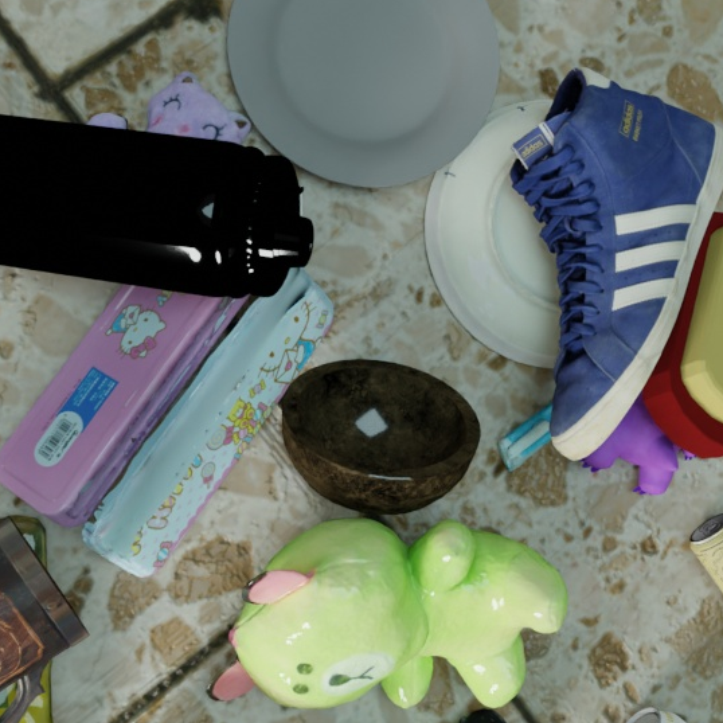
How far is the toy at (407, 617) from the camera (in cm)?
75.1
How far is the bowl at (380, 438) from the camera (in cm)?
76.0
